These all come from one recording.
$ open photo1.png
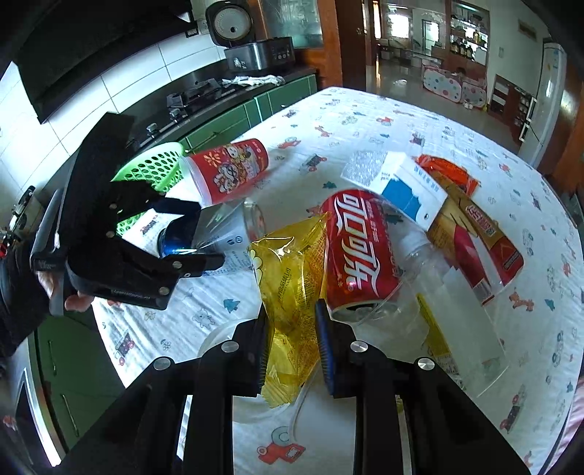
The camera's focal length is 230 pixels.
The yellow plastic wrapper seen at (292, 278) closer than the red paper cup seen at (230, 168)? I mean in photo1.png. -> Yes.
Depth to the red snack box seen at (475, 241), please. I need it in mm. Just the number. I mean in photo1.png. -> 154
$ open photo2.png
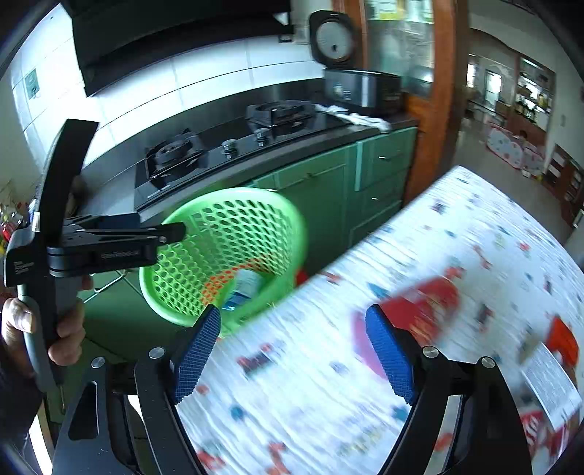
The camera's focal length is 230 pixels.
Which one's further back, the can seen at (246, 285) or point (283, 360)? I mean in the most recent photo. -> can seen at (246, 285)
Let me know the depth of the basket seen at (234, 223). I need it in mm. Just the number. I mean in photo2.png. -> 448
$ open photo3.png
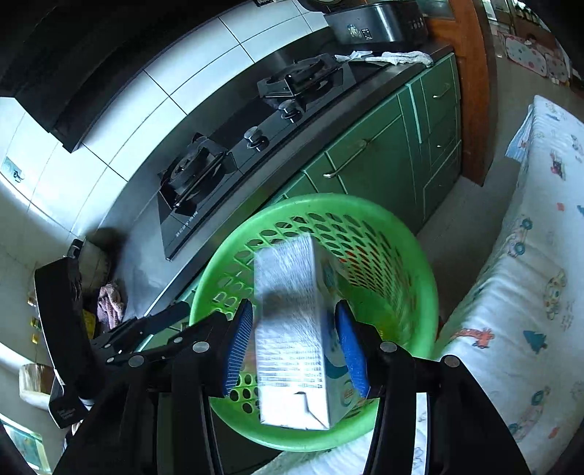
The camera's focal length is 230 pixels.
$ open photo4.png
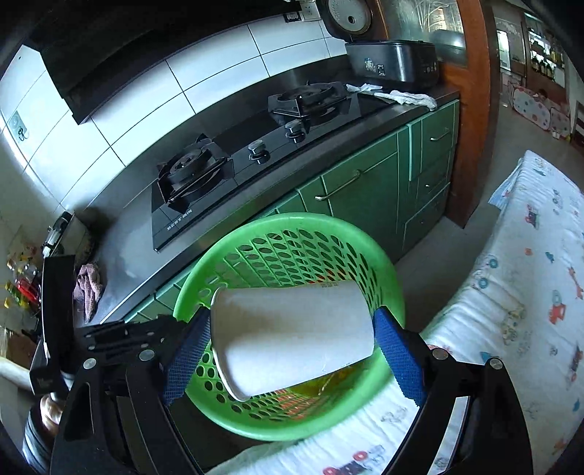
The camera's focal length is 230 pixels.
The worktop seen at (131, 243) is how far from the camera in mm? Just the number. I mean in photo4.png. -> 488
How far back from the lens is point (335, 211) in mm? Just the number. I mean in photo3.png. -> 245
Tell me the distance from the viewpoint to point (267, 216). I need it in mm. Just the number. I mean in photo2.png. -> 413
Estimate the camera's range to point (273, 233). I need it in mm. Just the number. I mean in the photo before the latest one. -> 300
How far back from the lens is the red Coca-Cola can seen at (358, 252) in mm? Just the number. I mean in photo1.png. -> 163
